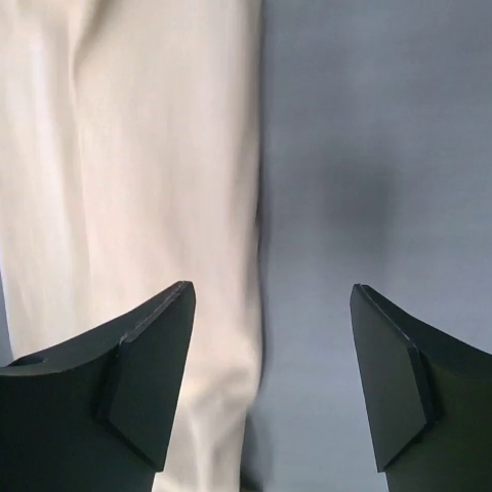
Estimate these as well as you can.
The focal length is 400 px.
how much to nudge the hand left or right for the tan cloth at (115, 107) 9.2 centimeters to the left.
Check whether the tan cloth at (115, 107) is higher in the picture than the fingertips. Yes.
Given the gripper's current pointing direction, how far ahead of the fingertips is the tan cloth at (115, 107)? Around 12.7 centimeters.
